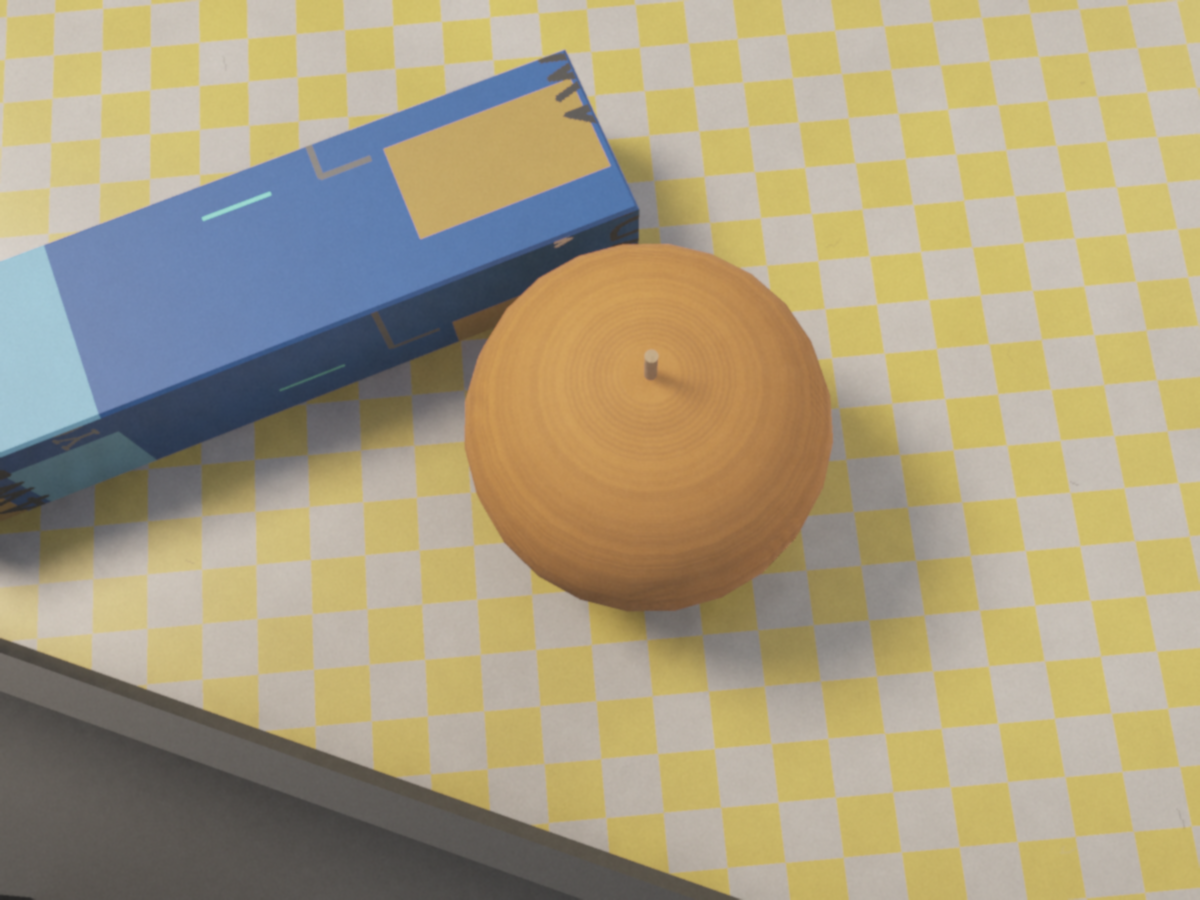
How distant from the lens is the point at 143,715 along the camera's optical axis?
0.227 metres

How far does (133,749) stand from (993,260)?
0.236 metres

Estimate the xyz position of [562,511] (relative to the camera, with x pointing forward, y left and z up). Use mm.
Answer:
(250, 7, -12)

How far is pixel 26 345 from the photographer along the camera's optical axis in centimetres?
28.7

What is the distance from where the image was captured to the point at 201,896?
11.33 inches

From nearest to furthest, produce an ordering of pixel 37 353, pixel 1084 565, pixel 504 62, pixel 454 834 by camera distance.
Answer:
pixel 454 834 < pixel 37 353 < pixel 1084 565 < pixel 504 62

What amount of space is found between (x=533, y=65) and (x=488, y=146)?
0.075 feet

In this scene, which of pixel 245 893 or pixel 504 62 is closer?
pixel 245 893

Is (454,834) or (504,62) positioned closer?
(454,834)

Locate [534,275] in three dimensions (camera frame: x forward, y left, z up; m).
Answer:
(0.304, 0.015, 0.041)

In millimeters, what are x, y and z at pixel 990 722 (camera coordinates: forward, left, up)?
(297, -89, -62)

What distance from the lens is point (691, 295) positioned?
0.253m

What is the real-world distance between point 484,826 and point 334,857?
83 millimetres

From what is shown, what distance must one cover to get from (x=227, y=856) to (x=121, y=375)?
0.108 m

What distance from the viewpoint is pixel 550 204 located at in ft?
0.962

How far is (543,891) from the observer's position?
287mm

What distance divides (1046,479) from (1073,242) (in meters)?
0.062

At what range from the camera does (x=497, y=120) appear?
0.299 meters

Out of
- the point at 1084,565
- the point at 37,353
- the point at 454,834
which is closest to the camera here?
the point at 454,834

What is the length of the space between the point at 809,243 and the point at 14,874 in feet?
0.776

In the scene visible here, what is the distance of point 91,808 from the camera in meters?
0.293

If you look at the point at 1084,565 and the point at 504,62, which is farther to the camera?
the point at 504,62

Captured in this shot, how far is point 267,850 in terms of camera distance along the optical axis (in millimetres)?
290
